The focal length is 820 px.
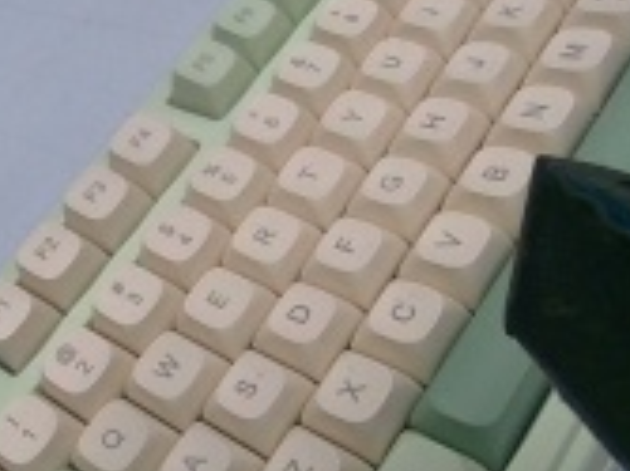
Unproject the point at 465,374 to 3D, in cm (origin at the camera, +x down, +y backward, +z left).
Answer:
(2.6, -15.8, -2.7)

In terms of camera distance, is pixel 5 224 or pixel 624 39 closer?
pixel 624 39

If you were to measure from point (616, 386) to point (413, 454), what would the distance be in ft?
0.208

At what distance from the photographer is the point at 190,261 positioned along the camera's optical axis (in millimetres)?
186

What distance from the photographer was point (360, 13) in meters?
0.220

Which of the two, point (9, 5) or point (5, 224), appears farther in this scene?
point (9, 5)

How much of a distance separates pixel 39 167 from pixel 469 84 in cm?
15.1

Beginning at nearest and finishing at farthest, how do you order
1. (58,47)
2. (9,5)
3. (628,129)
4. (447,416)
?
(447,416) < (628,129) < (58,47) < (9,5)

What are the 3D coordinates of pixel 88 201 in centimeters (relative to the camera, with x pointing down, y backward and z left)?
(-0.9, -19.9, 5.7)

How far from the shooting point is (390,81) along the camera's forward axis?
0.206 m

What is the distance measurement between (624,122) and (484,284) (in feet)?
0.150

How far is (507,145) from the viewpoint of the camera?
7.47 inches

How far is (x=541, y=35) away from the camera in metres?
0.207

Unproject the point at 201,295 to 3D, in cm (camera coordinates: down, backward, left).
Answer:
(1.3, -18.1, 2.6)

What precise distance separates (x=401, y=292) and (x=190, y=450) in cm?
5.3

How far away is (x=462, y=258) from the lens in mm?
171

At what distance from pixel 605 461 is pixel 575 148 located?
0.067m

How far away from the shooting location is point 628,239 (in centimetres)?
9.1

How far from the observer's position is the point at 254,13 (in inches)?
8.95

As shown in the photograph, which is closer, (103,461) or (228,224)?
(103,461)

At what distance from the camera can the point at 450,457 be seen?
148mm

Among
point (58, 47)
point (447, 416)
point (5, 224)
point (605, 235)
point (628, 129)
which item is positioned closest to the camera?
point (605, 235)

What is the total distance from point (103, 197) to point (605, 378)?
0.136 metres
